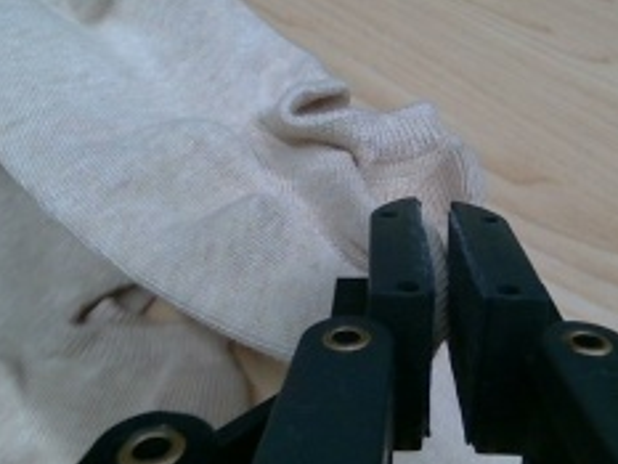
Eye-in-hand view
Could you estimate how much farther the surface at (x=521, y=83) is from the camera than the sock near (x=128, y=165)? approx. 0.118 metres
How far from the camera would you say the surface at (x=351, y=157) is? approx. 0.120 metres
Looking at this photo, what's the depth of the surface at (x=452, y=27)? approx. 0.268 metres
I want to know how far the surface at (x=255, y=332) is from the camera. approx. 0.102 metres
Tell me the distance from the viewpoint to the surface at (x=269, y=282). approx. 0.105 metres
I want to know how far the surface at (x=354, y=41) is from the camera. approx. 0.256 metres
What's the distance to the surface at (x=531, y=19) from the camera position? approx. 0.278 metres
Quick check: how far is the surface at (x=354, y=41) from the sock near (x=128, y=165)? approx. 0.159 metres
